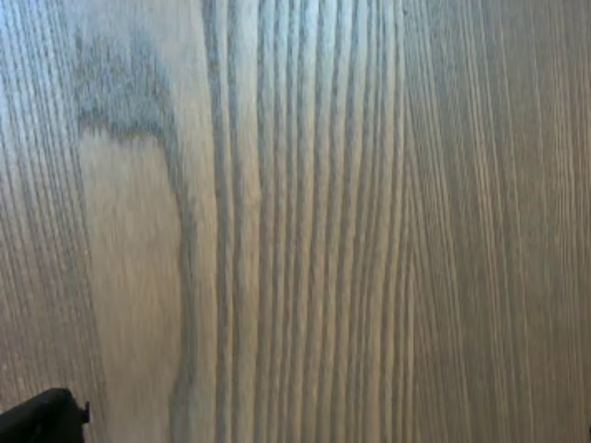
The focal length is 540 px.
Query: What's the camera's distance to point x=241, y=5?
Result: About 25.2 cm.
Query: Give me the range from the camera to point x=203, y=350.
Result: About 26.4 cm.
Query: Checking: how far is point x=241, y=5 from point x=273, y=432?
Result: About 20.6 cm.
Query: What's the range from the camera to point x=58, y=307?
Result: About 25.7 cm.
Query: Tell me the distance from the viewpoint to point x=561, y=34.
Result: About 26.4 cm.
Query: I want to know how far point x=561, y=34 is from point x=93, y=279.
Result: About 25.9 cm.
